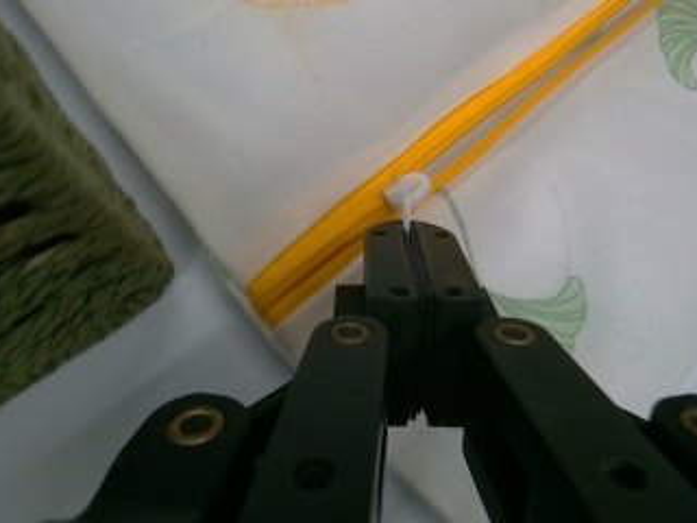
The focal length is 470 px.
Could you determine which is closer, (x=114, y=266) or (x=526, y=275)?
(x=114, y=266)

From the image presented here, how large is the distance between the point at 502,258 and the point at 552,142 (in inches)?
1.90

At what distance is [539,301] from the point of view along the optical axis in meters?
0.125

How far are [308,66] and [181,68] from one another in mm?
36

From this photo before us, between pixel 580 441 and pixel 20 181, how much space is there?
0.075 meters

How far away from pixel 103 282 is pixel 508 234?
0.330ft

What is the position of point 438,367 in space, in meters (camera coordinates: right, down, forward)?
(0.015, 0.017, 0.077)

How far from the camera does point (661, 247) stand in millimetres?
143

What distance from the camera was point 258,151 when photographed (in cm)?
12.4

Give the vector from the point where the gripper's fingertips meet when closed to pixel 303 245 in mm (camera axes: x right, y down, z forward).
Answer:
(-27, -6, 3)

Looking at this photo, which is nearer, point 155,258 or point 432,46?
point 155,258

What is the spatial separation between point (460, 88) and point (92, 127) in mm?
105

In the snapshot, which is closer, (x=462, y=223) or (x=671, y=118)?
(x=462, y=223)

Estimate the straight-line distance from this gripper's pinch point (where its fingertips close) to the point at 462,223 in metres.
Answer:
0.026

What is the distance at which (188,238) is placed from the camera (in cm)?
12.5

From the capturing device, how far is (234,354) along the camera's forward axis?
0.120 meters

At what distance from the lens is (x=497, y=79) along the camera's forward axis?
146 mm

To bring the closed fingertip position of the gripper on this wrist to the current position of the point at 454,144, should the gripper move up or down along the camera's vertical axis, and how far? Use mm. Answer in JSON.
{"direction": "up", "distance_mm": 35}

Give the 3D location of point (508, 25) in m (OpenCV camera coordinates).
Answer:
(0.052, -0.077, 0.151)

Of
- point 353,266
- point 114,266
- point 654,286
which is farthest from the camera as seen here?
point 654,286

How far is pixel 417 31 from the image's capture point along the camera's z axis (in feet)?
0.473

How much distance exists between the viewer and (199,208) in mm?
120

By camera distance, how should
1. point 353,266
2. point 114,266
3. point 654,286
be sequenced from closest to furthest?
point 114,266 < point 353,266 < point 654,286

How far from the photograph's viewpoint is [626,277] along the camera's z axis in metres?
0.135

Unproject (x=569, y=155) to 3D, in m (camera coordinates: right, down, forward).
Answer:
(0.071, -0.034, 0.148)

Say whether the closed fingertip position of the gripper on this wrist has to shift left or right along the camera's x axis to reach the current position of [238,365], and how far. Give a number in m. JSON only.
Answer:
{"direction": "left", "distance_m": 0.043}
